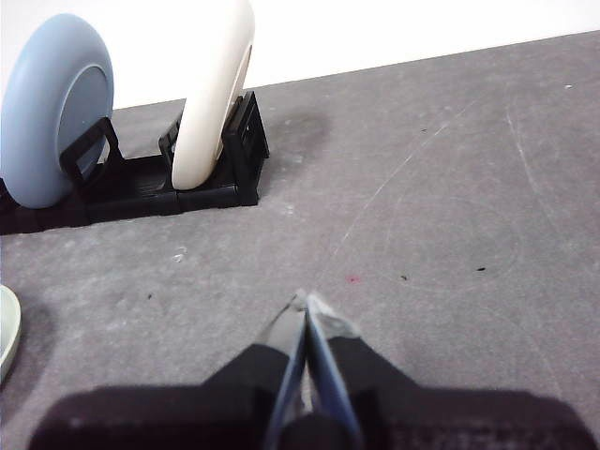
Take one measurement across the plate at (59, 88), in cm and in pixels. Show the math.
Physical span ≈ 17.5 cm
Edges: (10, 194), (93, 28)
Span in pixels = √((93 - 10)² + (194 - 28)²) = 186 px
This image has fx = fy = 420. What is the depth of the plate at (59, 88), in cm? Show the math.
Distance = focal length · physical span / span in pixels = 420 · 17.5 / 186 = 39.5 cm
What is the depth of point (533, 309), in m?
0.259
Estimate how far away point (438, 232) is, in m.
0.334
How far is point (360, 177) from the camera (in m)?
0.428
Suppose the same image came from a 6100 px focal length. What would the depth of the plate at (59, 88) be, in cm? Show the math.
Distance = focal length · physical span / span in pixels = 6100 · 17.5 / 186 = 573.9 cm
